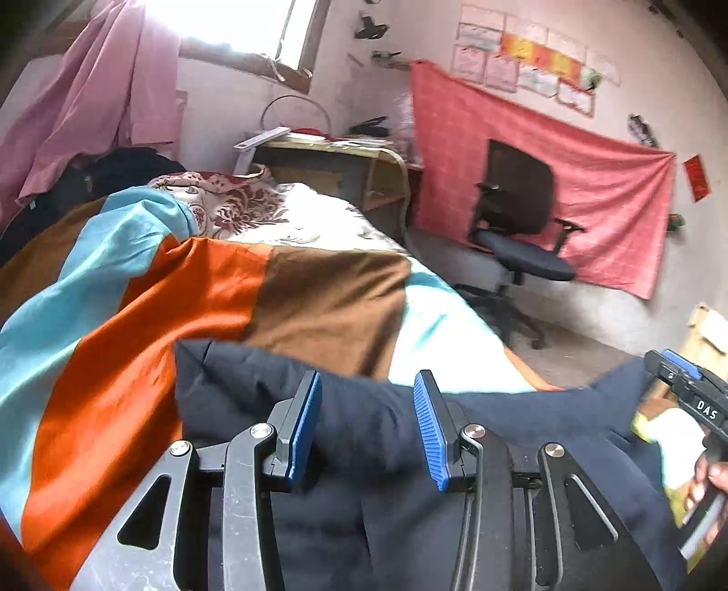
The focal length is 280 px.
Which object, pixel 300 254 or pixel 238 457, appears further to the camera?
pixel 300 254

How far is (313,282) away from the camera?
0.295 meters

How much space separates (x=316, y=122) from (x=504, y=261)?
3.031 ft

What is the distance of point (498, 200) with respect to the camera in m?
1.206

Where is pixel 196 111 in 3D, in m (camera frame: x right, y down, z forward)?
(-0.376, -0.432, 0.421)

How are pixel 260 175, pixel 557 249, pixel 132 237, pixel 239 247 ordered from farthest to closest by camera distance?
pixel 557 249
pixel 260 175
pixel 239 247
pixel 132 237

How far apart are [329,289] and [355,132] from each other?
1213 mm

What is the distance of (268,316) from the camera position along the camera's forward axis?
0.274m

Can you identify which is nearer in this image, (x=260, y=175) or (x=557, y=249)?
(x=260, y=175)

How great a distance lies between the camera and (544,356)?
127.1 cm

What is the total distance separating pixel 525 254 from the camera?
40.97 inches

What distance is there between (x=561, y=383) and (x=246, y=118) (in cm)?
165.0

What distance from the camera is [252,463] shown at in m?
0.060

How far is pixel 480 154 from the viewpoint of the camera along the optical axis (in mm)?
1269

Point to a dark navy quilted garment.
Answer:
[364,409]

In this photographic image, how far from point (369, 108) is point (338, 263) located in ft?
4.749

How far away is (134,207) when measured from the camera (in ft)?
0.623

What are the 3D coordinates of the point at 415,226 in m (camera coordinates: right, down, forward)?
(0.289, -0.454, 1.543)
